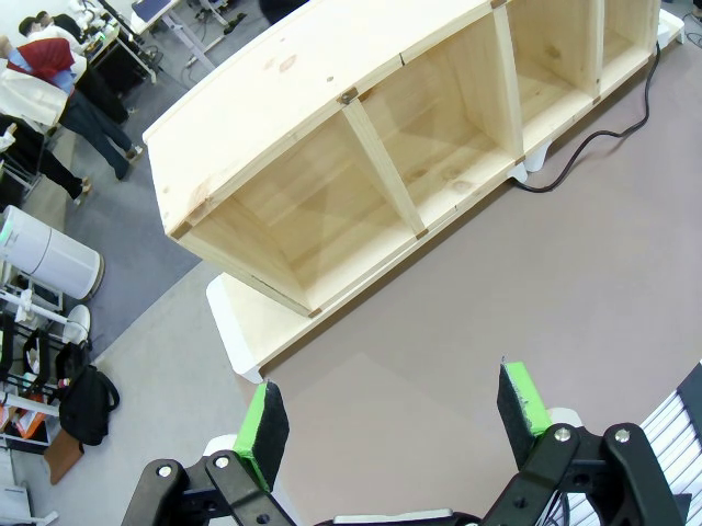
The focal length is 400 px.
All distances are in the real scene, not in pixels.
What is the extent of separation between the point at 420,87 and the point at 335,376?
0.467 metres

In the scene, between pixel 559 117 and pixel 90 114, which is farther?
pixel 90 114

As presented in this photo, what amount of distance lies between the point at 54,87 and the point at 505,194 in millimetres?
3133

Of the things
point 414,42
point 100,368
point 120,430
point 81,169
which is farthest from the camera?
point 81,169

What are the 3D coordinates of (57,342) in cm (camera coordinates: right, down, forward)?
(-201.4, 50.6, 217.5)

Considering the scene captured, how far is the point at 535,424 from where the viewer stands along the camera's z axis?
3.52 inches

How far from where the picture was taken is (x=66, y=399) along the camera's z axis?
6.473 ft

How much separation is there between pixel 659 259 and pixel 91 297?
3.114 meters

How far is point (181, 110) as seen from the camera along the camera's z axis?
0.416 meters

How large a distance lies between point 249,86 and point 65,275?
265.0cm

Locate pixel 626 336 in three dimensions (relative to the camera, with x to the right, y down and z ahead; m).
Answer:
(0.370, 0.091, 0.438)

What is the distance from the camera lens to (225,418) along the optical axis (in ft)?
5.420

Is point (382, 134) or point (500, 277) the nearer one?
point (500, 277)

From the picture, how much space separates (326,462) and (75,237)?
3.485 metres

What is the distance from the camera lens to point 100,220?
2.839 meters

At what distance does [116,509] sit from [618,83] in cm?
271.1

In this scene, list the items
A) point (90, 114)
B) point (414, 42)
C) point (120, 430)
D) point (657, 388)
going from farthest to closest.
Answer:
point (90, 114)
point (120, 430)
point (657, 388)
point (414, 42)

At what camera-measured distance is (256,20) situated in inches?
123.31

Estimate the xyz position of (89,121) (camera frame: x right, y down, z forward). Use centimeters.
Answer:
(-206.1, -116.7, 250.6)

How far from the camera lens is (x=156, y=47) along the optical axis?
383.9cm

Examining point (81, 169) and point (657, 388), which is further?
point (81, 169)

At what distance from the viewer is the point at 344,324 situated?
0.615 m

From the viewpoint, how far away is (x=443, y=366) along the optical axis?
0.530 metres
